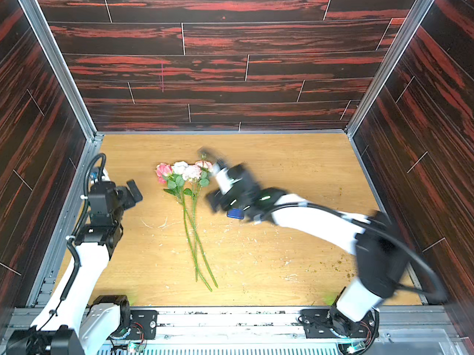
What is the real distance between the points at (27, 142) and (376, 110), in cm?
125.8
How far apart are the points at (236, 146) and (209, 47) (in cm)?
43.3
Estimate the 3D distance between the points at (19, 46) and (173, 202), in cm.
68.4
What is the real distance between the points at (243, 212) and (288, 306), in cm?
34.8
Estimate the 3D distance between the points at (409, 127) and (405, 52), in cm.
25.7
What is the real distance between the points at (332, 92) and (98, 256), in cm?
100.9
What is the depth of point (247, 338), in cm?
73.5
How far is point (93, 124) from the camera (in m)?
1.215
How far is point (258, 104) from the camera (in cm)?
112.5
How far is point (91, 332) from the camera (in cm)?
52.6
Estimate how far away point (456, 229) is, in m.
0.726
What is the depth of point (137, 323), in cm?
74.8
